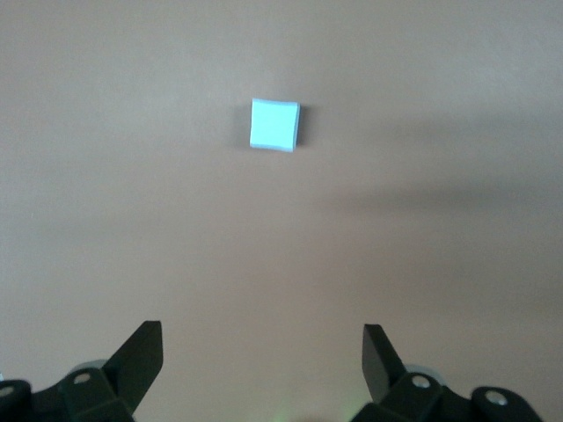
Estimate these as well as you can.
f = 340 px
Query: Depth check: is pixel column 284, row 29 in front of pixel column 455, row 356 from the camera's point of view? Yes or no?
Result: Yes.
